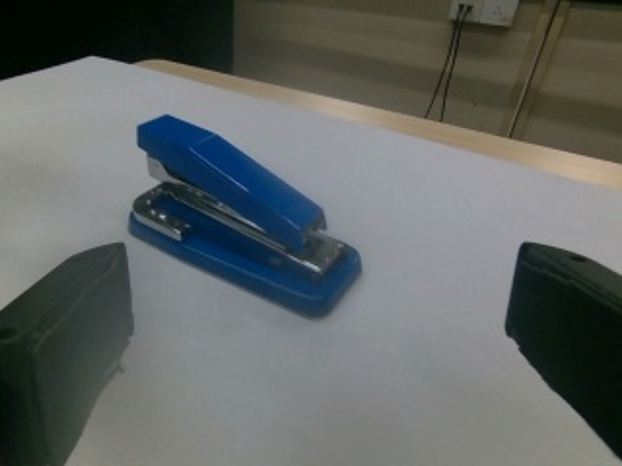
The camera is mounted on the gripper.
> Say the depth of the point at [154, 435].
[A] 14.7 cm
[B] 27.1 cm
[A] 14.7 cm
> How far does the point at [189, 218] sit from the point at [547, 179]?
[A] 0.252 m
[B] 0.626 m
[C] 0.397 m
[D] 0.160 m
[A] 0.252 m
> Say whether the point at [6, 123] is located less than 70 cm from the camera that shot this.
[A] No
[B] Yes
[B] Yes
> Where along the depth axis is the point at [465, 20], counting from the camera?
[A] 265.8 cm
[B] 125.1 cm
[B] 125.1 cm
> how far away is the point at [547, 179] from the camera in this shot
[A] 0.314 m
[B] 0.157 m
[A] 0.314 m
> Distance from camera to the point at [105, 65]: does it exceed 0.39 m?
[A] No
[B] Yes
[B] Yes
